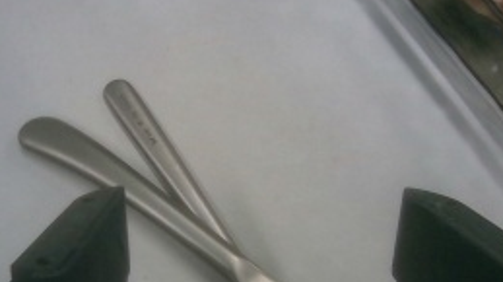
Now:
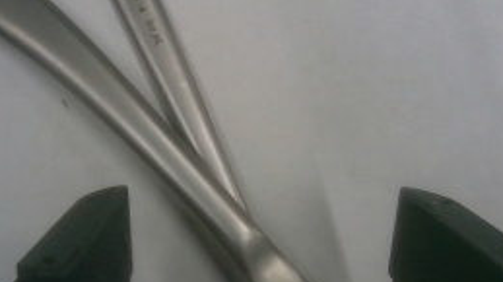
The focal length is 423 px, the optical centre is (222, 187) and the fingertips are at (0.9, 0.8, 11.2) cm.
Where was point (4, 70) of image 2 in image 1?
[49, 180]
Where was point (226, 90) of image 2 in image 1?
[208, 166]
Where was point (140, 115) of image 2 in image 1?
[147, 192]
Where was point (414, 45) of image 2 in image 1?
[340, 111]
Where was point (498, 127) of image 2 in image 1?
[418, 156]
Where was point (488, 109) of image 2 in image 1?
[407, 145]
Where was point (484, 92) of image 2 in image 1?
[401, 133]
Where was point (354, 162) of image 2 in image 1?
[313, 201]
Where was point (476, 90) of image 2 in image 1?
[395, 133]
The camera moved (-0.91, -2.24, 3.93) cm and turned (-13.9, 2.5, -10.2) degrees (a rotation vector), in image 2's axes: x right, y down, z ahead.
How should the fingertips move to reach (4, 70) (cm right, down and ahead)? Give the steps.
Same point in image 1: (49, 180)
Lens distortion: small
With the camera's turn undone = (49, 180) rotated by (13.9, -2.5, 10.2) degrees = (33, 39)
Shift in y = 39 - 70 = -31 px
Pixels from centre = 39 - 187 = -148 px
Depth = (focal length * move down - pixels from centre * move ahead) / shift = (423 * (-2.24) - (-148) * 3.93) / (-31) = (-947.52 - (-581.64)) / (-31) = -365.88 / (-31) = 11.8 cm
Right of the camera = (x - centre x) * depth / focal length = (4 - 222) * 11.8 / 423 = -6.1 cm
Down from the camera = (y - centre y) * depth / focal length = (70 - 187) * 11.8 / 423 = -3.3 cm
Offset = (right, down, depth) - fingertips = (-6.1, -3.3, 11.8) - (0.9, 0.8, 11.2) = (-7.0, -4.1, 0.6) cm
Would the fingertips close on that exact spot? no
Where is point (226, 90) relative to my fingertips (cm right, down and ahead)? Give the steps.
Same point in image 1: (208, 166)
Lens distortion: small
With the camera's turn undone = (208, 166) rotated by (13.9, -2.5, 10.2) degrees = (202, 56)
Shift in y = 56 - 90 = -34 px
Pixels from centre = 56 - 187 = -131 px
Depth = (focal length * move down - pixels from centre * move ahead) / shift = (423 * (-2.24) - (-131) * 3.93) / (-34) = (-947.52 - (-514.83)) / (-34) = -432.69 / (-34) = 12.7 cm
Right of the camera = (x - centre x) * depth / focal length = (226 - 222) * 12.7 / 423 = 0.1 cm
Down from the camera = (y - centre y) * depth / focal length = (90 - 187) * 12.7 / 423 = -2.9 cm
Offset = (right, down, depth) - fingertips = (0.1, -2.9, 12.7) - (0.9, 0.8, 11.2) = (-0.8, -3.7, 1.5) cm
Would the fingertips close on that exact spot? no
